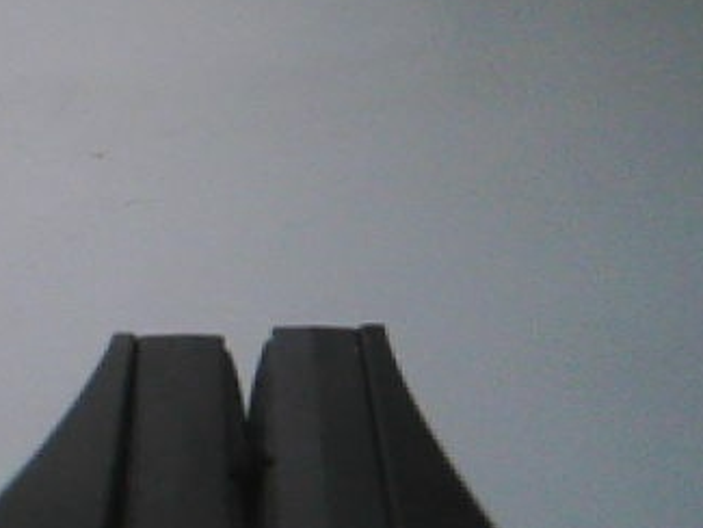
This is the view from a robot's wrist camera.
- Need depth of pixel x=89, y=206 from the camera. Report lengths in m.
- 1.75 meters
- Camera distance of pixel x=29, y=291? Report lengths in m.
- 1.55 meters
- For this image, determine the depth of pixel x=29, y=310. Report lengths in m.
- 1.52 meters
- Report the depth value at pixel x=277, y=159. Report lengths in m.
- 1.88 meters
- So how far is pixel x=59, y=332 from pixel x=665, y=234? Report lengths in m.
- 0.93 meters
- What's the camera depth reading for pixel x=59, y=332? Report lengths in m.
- 1.48 meters
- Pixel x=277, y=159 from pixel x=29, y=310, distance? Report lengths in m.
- 0.55 meters
